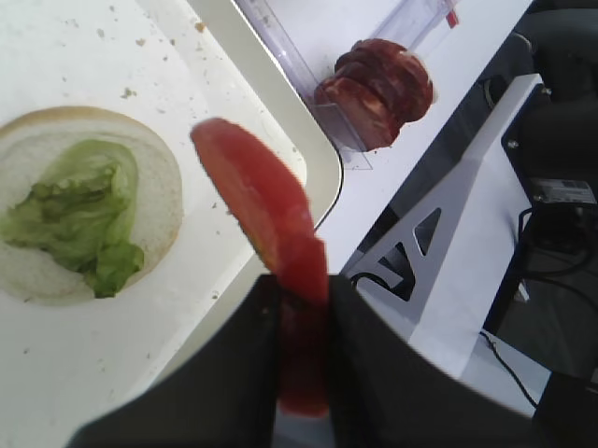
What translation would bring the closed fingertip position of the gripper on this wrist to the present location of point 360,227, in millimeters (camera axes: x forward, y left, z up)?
(222, -44, 10)

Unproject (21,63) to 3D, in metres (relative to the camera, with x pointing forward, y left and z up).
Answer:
(0.199, 0.120, 0.060)

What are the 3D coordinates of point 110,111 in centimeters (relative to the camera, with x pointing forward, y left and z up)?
(21.5, 8.8, 4.3)

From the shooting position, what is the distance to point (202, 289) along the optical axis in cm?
26.5

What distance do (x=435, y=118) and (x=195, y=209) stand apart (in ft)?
0.730

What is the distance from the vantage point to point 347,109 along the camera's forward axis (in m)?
0.266

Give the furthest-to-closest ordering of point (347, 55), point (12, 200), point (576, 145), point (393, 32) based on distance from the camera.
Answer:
point (576, 145), point (393, 32), point (347, 55), point (12, 200)

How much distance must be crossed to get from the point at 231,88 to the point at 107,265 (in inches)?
4.68

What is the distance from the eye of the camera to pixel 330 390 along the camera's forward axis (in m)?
0.107

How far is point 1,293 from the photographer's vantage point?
8.01 inches

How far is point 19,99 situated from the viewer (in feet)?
0.654

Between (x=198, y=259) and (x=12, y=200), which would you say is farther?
(x=198, y=259)

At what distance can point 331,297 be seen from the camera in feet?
0.337

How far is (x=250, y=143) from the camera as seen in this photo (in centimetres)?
11.7

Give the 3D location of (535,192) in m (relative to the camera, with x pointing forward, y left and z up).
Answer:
(0.433, -0.221, 0.010)

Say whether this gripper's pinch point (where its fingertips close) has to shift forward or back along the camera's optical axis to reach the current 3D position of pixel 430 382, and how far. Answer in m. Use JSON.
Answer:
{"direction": "back", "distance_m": 0.053}

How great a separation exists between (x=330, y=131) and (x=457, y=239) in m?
0.216

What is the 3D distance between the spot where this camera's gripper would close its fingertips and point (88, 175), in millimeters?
124

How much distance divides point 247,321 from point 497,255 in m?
0.435

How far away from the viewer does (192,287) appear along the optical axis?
261mm

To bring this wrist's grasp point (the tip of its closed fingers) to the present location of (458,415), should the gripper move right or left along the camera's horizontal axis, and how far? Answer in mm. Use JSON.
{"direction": "right", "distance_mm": 19}

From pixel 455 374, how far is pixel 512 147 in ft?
1.017

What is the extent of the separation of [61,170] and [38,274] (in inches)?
1.87

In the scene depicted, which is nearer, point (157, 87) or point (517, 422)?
point (517, 422)

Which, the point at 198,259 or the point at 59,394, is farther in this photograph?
the point at 198,259

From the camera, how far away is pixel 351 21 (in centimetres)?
31.2

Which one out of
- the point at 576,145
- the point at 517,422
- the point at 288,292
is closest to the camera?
the point at 517,422
